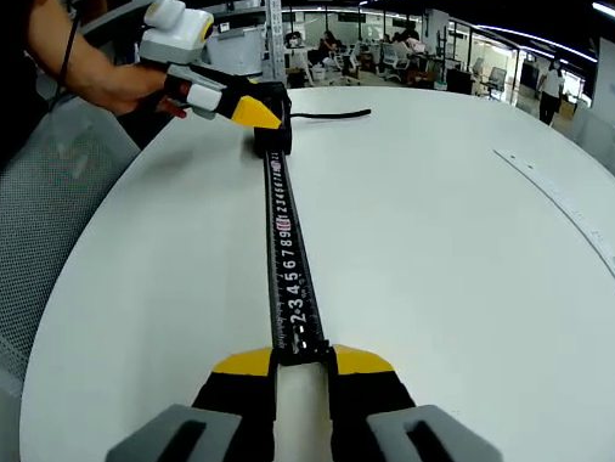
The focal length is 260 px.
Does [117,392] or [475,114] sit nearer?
[117,392]

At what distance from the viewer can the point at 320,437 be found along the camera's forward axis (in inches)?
3.61

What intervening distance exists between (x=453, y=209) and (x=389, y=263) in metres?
0.099

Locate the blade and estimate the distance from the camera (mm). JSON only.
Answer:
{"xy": [283, 254], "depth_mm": 169}

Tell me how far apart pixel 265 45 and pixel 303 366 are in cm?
136.1

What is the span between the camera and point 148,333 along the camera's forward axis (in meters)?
0.132

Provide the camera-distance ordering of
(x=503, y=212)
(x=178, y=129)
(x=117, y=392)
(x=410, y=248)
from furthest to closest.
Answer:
1. (x=178, y=129)
2. (x=503, y=212)
3. (x=410, y=248)
4. (x=117, y=392)

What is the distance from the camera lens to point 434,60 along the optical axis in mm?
3658

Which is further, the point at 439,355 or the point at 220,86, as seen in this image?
the point at 220,86

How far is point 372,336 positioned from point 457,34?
677.7 cm

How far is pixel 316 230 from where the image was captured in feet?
0.654

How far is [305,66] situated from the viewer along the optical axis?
3705 millimetres

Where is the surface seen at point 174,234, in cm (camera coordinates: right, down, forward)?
(-11.6, 0.3, 20.3)

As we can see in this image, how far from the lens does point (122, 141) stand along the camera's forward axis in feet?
1.137

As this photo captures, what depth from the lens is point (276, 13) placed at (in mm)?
769

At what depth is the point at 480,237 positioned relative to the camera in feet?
0.599

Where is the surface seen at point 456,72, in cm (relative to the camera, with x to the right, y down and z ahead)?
(284.2, -300.1, 359.4)

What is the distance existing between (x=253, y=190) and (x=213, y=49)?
3.840 feet
